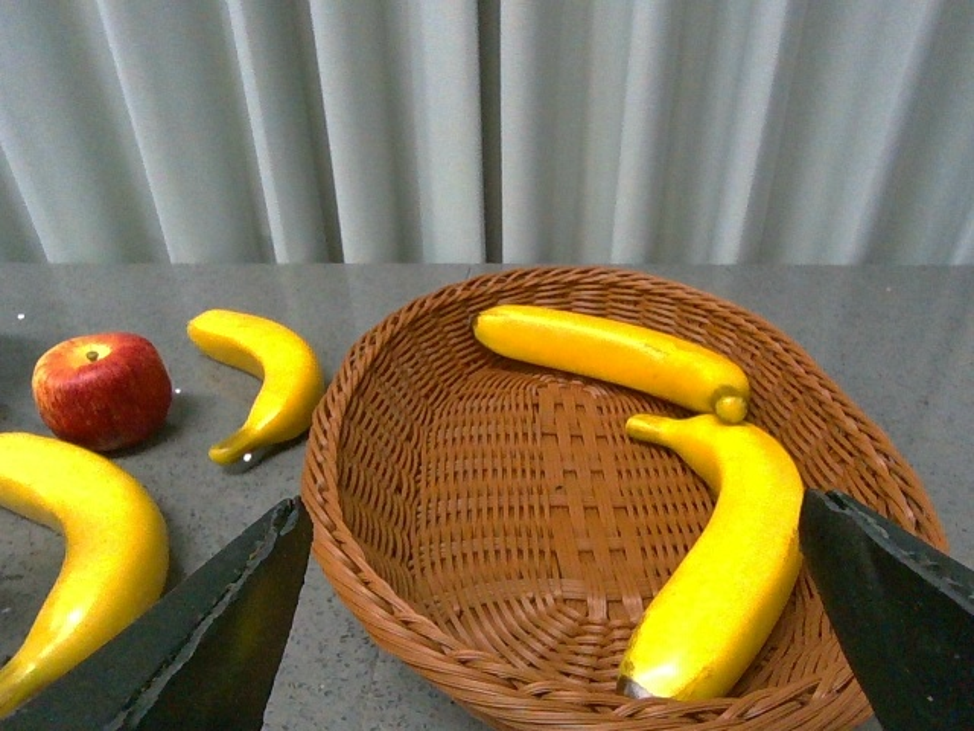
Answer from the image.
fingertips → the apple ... 33.5 cm
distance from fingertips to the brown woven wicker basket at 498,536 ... 19.9 cm
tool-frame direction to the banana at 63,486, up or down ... down
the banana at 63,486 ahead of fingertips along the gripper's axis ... 14.9 cm
